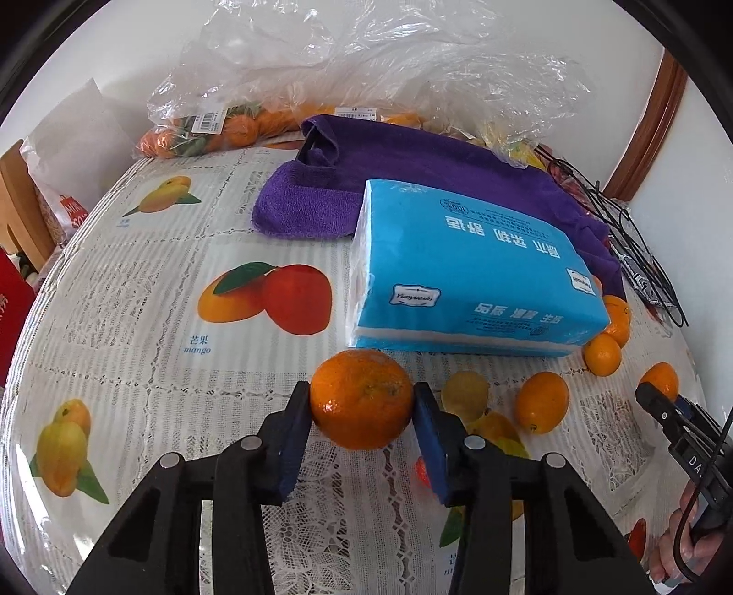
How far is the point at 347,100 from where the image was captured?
0.28 m

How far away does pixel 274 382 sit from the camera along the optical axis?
0.431 feet

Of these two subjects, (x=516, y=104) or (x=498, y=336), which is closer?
(x=498, y=336)

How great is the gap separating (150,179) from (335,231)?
0.806 ft

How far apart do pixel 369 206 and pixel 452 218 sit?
0.137 feet

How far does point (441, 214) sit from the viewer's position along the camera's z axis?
130mm

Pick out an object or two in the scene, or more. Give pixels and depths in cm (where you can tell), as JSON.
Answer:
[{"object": "dimpled orange mandarin", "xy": [362, 398], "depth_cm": 9.6}, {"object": "fruit-print lace tablecloth", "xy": [138, 283]}, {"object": "tissue pack", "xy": [477, 269], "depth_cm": 11.5}]

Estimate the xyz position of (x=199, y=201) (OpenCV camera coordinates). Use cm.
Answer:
(-14.4, -10.4, 20.6)

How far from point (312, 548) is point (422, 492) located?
2.17 inches

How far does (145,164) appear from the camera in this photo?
24.6 centimetres

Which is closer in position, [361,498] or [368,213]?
[361,498]

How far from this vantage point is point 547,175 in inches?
12.07

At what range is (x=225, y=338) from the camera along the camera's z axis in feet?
0.46

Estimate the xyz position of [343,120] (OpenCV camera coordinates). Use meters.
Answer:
(-0.022, -0.239, 0.280)

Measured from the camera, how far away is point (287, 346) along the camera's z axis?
14.4 centimetres

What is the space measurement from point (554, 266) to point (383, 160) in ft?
0.76

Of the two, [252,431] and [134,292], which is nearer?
[252,431]

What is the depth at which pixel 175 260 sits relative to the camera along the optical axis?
0.17 metres
